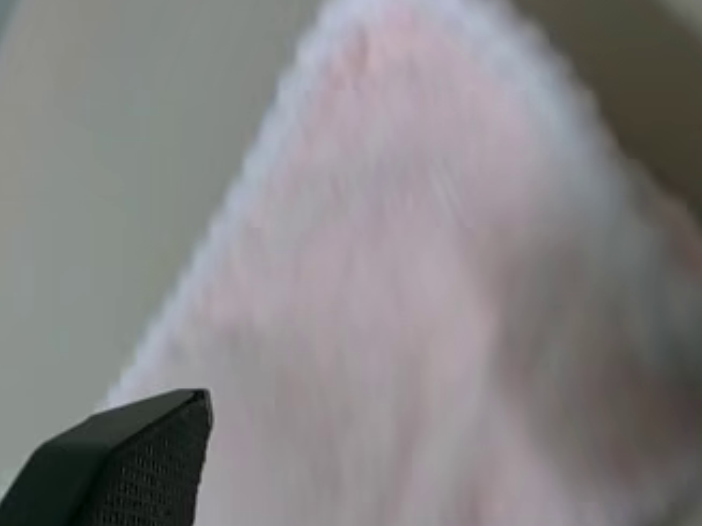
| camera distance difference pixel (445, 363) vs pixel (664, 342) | 1.2 inches |
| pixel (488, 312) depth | 4.8 inches |
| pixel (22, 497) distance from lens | 2.7 inches |
